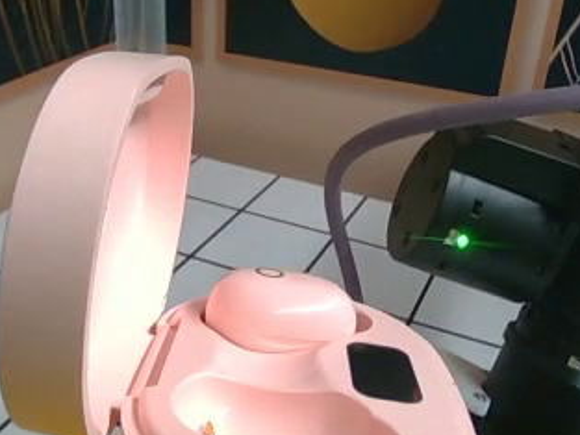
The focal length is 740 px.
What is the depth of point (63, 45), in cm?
76.1
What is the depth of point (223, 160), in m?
0.899
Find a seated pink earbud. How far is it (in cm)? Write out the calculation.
Location: (271, 311)
Endpoints: (206, 310), (354, 310)
Size in the image = 354 - 206 = 148 px
True size: about 2.1 cm
Distance = focal length * true size / size in the image = 740 * 2.1 / 148 = 10.5 cm
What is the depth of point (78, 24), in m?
0.776
